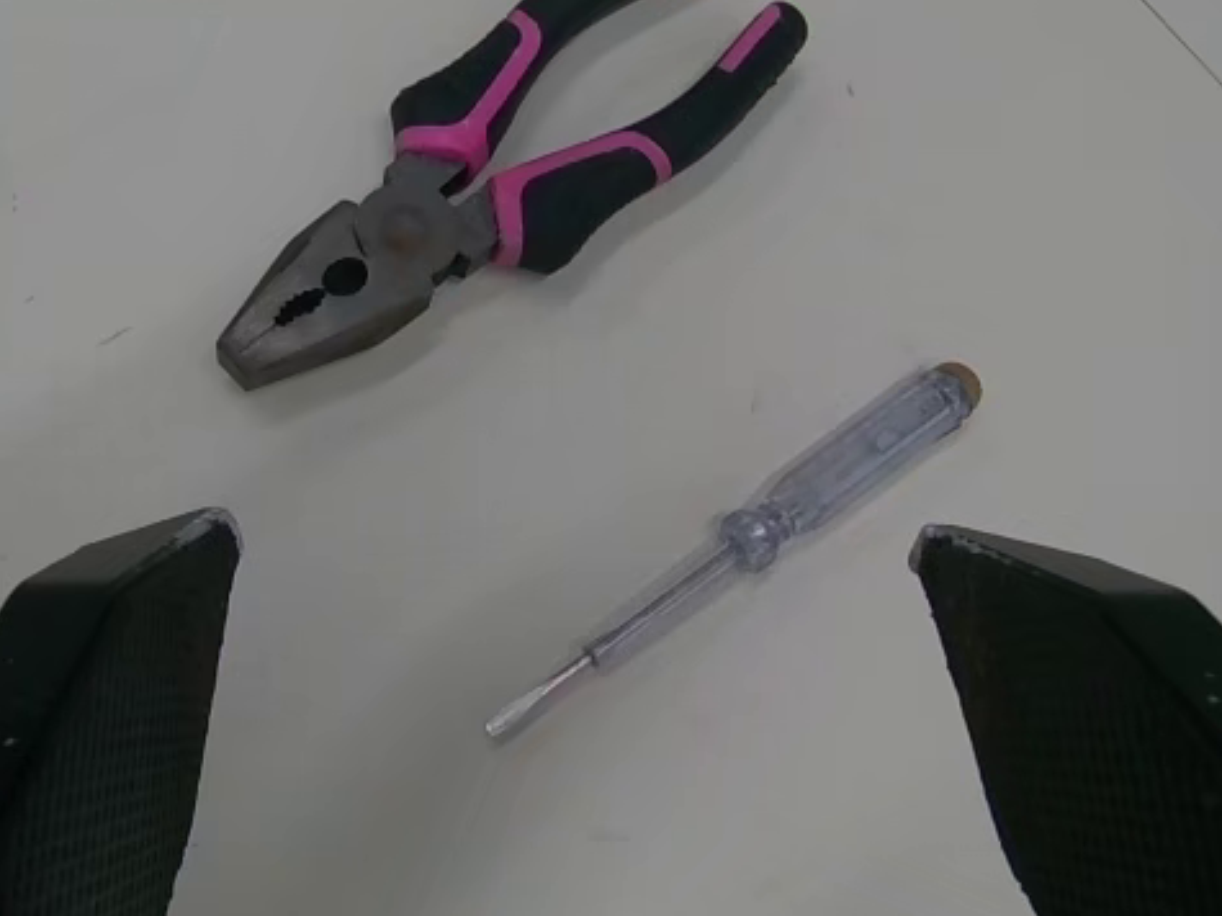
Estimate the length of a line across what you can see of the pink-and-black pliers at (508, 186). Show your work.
Actual size ≈ 4.7 cm
Edge pixels: (426, 79), (567, 263)
Size in pixels = sqrt((567 - 426)^2 + (263 - 79)^2) = 232 px
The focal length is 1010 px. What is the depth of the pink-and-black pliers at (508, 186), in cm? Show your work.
Depth = focal length * actual size / size in pixels = 1010 * 4.7 / 232 = 20.5 cm
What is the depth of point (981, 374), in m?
0.230
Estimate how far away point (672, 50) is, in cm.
23.3
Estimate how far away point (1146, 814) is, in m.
0.068
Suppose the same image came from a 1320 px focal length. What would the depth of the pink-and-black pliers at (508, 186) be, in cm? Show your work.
Depth = focal length * actual size / size in pixels = 1320 * 4.7 / 232 = 26.7 cm
